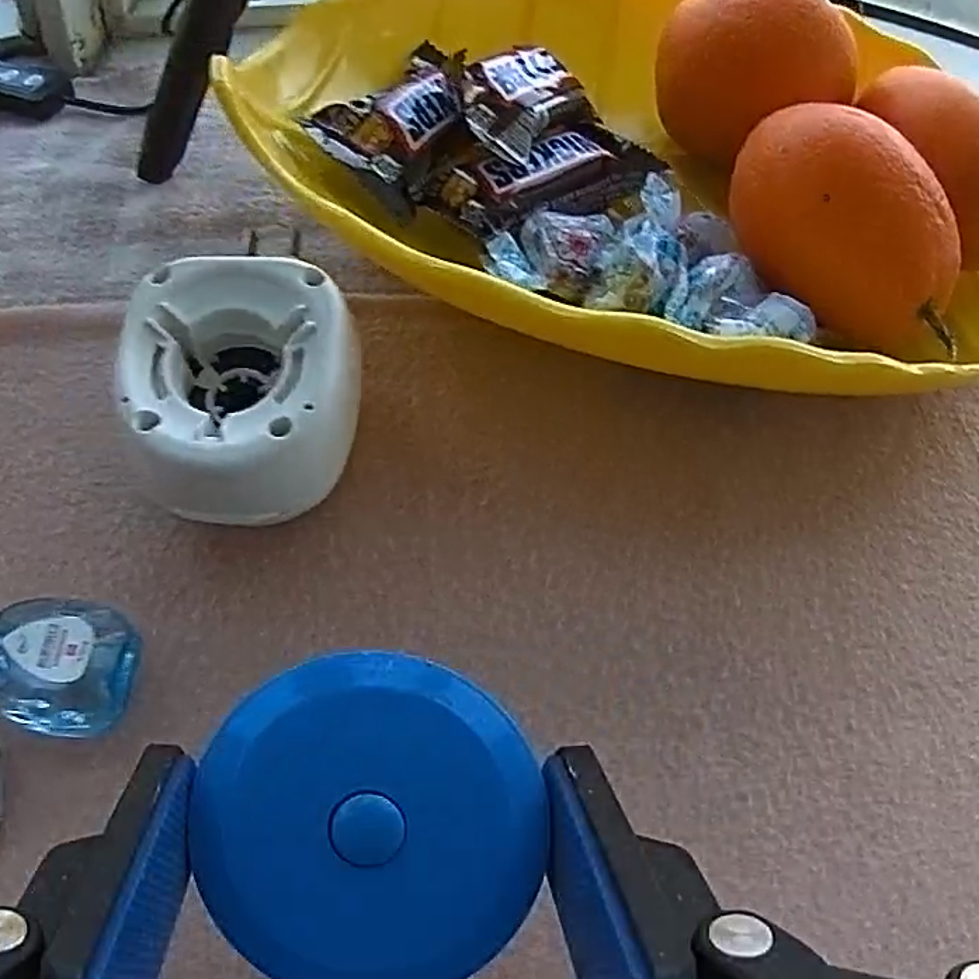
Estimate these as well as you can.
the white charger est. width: 5 centimeters
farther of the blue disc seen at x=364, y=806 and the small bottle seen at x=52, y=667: The small bottle
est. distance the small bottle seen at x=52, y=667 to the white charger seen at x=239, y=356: 8 centimeters
